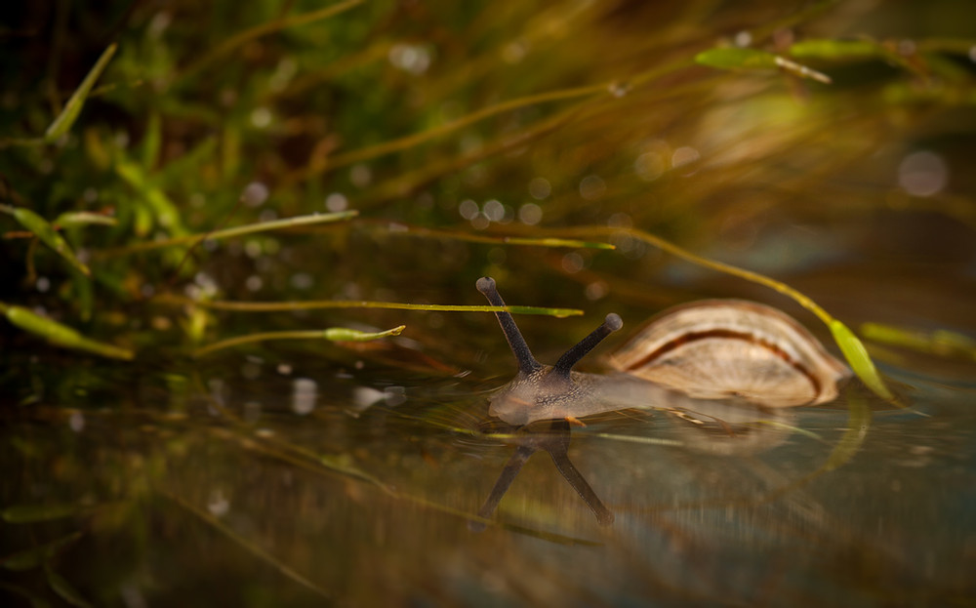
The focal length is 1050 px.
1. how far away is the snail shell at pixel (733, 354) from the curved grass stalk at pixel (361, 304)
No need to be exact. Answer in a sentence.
From the curved grass stalk at pixel (361, 304) to the snail shell at pixel (733, 354) it is 3 cm.
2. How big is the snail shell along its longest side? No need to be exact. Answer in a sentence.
In real life, the snail shell is about 2 cm long.
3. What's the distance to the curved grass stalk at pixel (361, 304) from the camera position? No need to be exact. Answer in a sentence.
From the lens, the curved grass stalk at pixel (361, 304) is about 8 cm away.
